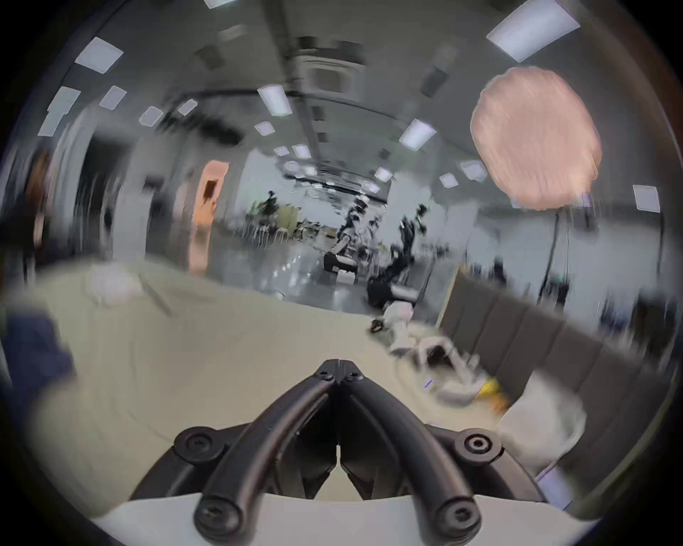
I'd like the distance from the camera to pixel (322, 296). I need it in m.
2.75

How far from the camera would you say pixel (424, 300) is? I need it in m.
3.24

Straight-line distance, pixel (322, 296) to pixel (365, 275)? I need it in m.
1.72

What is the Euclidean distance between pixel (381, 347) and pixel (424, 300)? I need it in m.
2.80

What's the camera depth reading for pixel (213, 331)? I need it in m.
0.62

